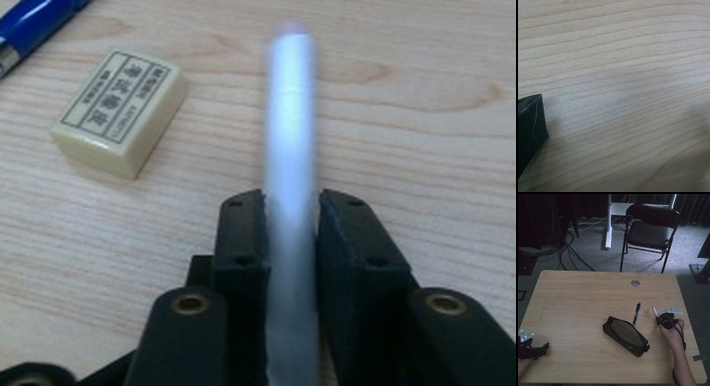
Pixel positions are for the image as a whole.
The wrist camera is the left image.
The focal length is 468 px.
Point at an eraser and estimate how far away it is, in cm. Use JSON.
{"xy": [116, 112], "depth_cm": 11.9}
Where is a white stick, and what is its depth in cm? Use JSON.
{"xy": [289, 170], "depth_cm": 10.2}
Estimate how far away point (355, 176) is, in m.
0.124
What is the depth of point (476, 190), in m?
0.122
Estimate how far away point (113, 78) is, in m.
0.124
